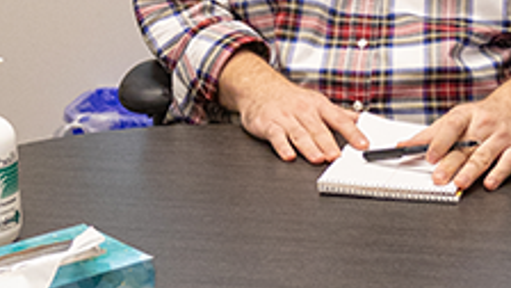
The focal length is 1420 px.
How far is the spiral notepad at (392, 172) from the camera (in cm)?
149.6
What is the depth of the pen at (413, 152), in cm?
158.4
